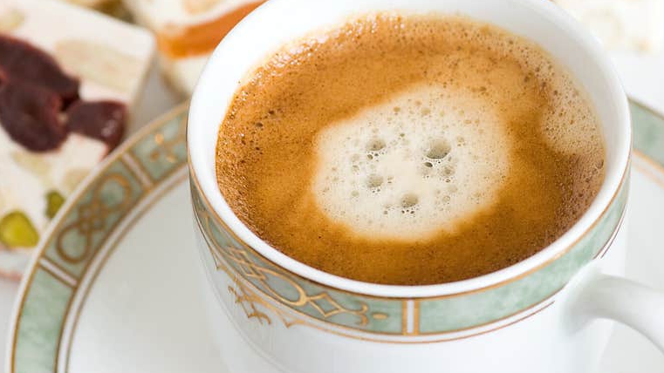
> Could you tell me how far apart the cup rim at 431,289 and the crema foam at 410,150 really are?
3.3cm.
> Depth of the crema foam at 410,150 from the viewer?
21.1cm.
> I'm curious how long the crema foam at 410,150 is.
5.6cm.
> How far does the camera sit from the cup rim at 431,289?
18.3cm.
